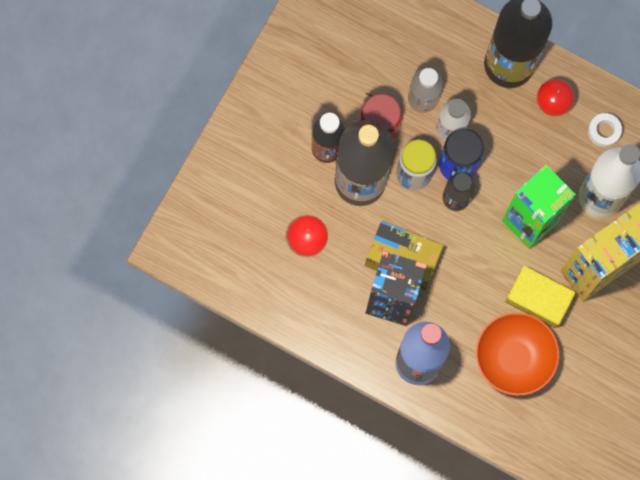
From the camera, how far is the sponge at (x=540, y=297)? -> 3.51 meters
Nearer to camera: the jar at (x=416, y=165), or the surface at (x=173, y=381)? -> The jar at (x=416, y=165)
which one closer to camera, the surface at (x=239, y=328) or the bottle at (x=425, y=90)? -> The bottle at (x=425, y=90)
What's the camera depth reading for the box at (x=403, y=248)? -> 3.49 meters
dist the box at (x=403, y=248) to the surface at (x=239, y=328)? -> 0.73 meters
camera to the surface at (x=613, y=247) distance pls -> 3.36 meters
